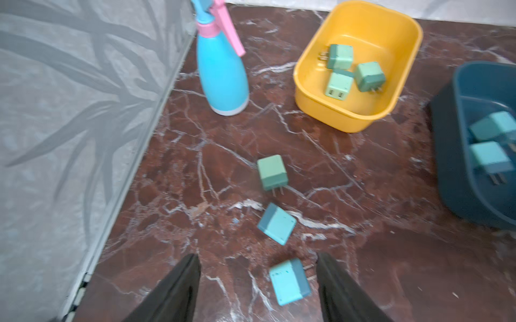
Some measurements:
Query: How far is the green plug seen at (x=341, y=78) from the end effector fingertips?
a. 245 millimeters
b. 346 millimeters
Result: b.
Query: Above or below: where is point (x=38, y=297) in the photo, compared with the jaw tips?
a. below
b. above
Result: a.
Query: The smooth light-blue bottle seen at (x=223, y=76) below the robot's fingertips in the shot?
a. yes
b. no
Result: b.
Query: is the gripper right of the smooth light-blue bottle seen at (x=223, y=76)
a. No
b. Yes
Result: b.
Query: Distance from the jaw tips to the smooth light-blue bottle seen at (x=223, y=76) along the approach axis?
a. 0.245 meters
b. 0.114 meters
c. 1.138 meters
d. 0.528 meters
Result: a.
